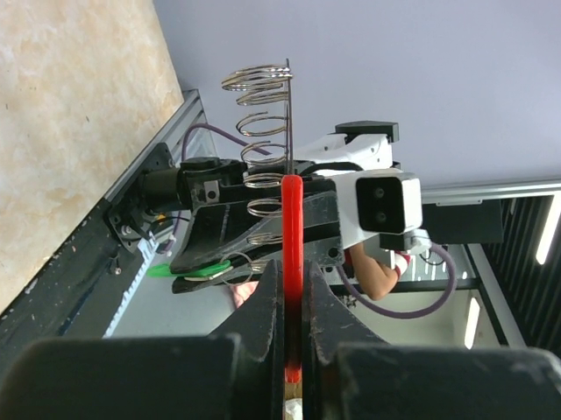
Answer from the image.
Query: I'd like to know the distance between the spot at x=388, y=182 and the spot at x=472, y=254. Report lengths in meters. Return JSON.
Result: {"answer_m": 4.38}
Query: Between the spot at x=388, y=182 and the spot at x=0, y=21, how much farther out is the latter (meters)? Return JSON.
Result: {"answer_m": 0.08}
Query: Of the spot at x=491, y=255 and the spot at x=557, y=295, which sits deeper in the scene? Return JSON.
Result: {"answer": "spot at x=491, y=255"}
Query: Need depth of the spot at x=60, y=252 from the camera. Report lengths in meters. Return JSON.
Result: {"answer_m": 0.40}
Query: Depth of the spot at x=469, y=284 from the viewer (meters)? Return JSON.
Result: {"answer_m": 3.92}
Query: Work out how far the spot at x=472, y=254 is from the camera's viewpoint. Report lengths in meters. Return JSON.
Result: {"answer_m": 4.09}
